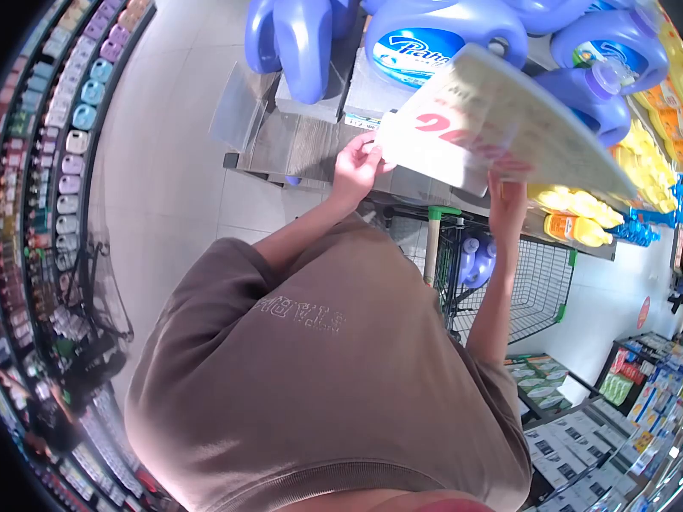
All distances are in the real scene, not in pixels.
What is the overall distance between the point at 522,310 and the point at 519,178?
97.7 centimetres

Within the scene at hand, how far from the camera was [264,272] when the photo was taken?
1.242 ft

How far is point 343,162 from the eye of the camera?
37.3cm

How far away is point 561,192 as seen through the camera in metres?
0.446

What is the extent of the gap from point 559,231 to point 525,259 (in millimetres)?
559

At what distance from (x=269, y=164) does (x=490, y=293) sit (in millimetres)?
560

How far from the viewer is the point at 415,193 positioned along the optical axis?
2.100ft

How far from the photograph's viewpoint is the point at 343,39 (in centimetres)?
43.6

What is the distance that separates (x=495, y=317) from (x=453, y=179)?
24.6 centimetres

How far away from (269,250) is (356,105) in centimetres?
28.9

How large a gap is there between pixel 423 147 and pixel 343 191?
162 mm

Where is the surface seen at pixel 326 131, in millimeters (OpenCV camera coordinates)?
(-43, -306, 600)

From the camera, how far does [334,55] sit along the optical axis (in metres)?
0.455

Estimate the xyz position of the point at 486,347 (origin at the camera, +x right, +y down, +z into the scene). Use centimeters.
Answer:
(23.8, 15.5, 37.3)

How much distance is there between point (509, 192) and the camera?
1.091 ft

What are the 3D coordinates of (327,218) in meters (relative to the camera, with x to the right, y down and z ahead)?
(-0.020, -0.053, 0.377)

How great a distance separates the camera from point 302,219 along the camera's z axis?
1.213ft

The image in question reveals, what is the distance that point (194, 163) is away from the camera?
47.98 inches
